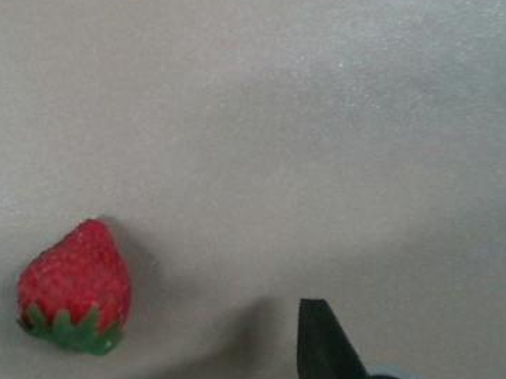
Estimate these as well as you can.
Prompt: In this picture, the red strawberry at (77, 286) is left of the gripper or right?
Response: left

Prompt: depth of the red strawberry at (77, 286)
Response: about 14.2 centimeters

